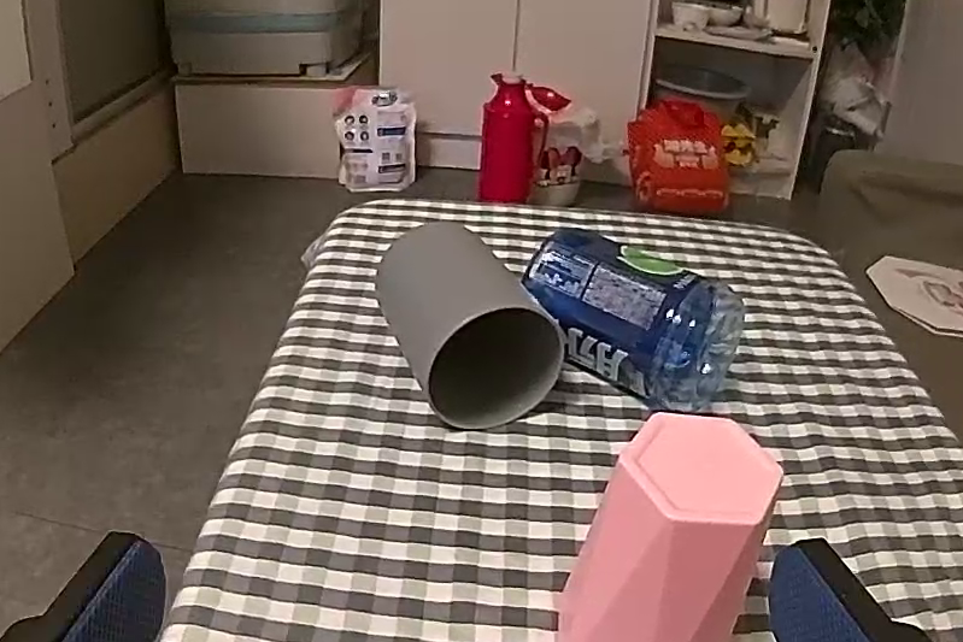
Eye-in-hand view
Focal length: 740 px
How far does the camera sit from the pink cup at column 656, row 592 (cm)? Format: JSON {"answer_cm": 21.2}
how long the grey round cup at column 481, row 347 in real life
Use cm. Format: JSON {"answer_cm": 11.3}
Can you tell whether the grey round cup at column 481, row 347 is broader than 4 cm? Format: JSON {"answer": true}
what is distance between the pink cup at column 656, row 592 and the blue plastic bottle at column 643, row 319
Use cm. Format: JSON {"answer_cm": 17.5}
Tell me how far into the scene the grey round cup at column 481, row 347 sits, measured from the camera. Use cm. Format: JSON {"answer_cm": 40.4}
